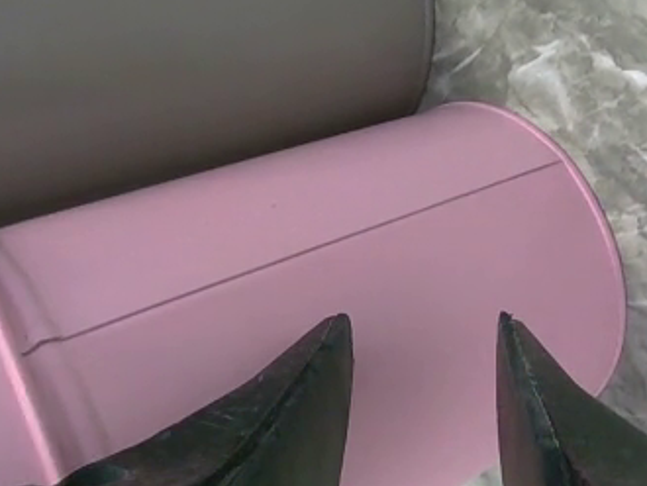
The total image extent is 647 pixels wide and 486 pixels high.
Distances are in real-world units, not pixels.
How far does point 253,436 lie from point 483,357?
0.317 feet

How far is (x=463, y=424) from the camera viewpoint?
0.176 meters

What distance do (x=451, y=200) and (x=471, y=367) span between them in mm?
40

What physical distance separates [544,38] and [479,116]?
0.094 ft

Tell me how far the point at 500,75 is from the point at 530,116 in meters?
0.015

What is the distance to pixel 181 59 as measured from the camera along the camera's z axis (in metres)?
0.193

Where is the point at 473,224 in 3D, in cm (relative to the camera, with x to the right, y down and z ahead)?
(3.6, -0.4, 18.2)

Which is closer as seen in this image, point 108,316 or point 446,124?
point 108,316

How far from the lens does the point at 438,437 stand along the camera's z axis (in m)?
0.172

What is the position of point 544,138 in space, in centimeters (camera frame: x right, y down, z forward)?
(6.1, -2.9, 20.7)

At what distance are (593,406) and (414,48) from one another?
0.159 metres

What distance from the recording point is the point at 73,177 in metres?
0.190

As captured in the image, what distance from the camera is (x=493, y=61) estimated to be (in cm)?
21.6

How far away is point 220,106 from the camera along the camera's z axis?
0.203 m

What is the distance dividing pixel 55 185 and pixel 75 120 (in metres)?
0.016

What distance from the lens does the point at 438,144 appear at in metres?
0.199

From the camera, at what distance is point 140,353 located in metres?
0.142

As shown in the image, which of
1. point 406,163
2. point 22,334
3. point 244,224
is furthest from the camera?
point 406,163

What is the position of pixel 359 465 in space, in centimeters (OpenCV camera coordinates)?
(0.8, 4.6, 16.0)

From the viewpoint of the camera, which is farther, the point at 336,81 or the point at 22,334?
the point at 336,81

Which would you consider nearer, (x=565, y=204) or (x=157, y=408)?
(x=157, y=408)

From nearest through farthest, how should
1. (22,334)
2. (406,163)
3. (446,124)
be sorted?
(22,334)
(406,163)
(446,124)

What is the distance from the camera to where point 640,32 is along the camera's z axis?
0.173 metres
